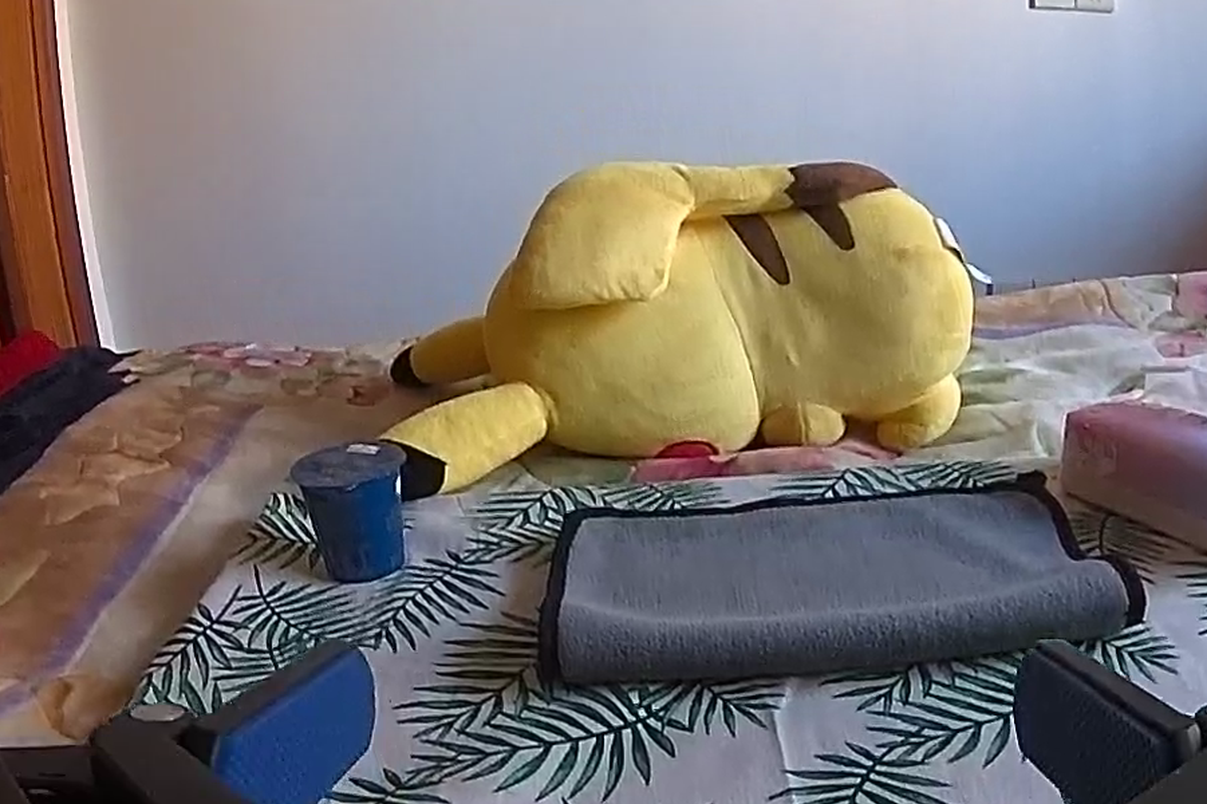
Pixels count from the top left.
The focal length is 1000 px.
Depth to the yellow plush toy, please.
748 millimetres
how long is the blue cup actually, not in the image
82 millimetres
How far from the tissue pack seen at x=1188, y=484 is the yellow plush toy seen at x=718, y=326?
362 millimetres
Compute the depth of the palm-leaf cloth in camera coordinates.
391 millimetres
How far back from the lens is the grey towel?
518 millimetres
